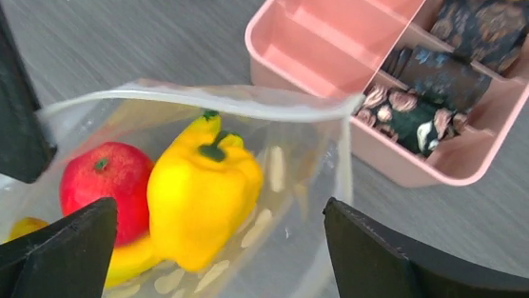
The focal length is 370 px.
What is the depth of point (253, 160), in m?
0.273
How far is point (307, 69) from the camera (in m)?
0.407
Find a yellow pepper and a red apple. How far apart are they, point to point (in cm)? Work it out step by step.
Yellow pepper: at (206, 179), depth ≈ 24.2 cm
Red apple: at (115, 169), depth ≈ 26.8 cm
Difference across the image ≈ 6.7 cm
Depth difference = 26.8 - 24.2 = 2.6 cm
Total distance = √(difference across the image² + depth difference²) = √(6.7² + 2.6²) = 7.2 cm
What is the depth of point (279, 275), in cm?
36.5
